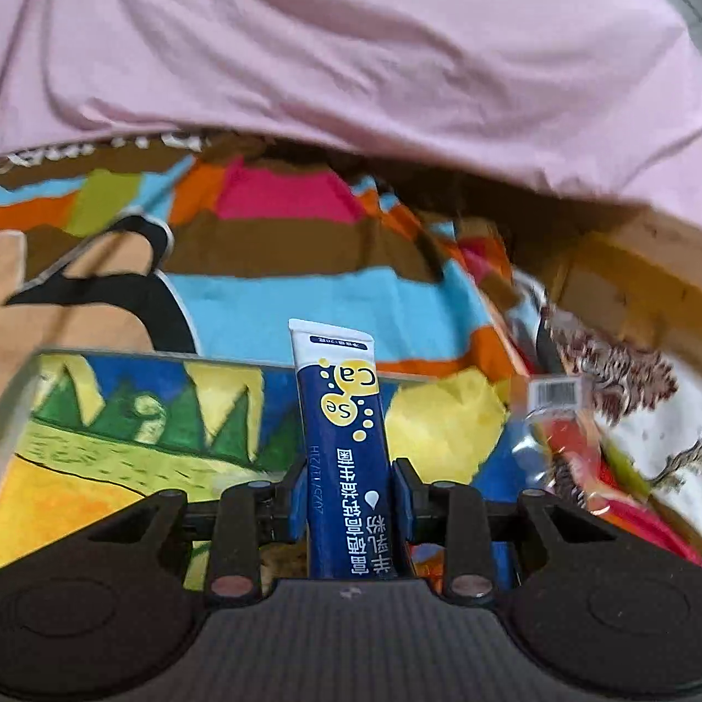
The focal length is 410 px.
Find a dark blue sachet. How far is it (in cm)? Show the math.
Location: (347, 455)
Opposite edges: (307, 451), (385, 445)
Size in the image = sqrt((385 - 307)^2 + (451 - 445)^2) = 78 px
Real size ≈ 2.9 cm
Depth = focal length * real size / size in the image = 410 * 2.9 / 78 = 15.2 cm
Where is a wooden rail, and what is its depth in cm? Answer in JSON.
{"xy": [680, 295], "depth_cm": 34.7}
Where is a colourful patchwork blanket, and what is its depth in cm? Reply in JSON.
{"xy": [262, 317], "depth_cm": 31.5}
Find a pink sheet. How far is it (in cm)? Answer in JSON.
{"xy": [350, 70], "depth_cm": 37.4}
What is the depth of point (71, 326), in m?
0.256
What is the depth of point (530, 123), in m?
0.393
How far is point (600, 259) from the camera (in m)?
0.469
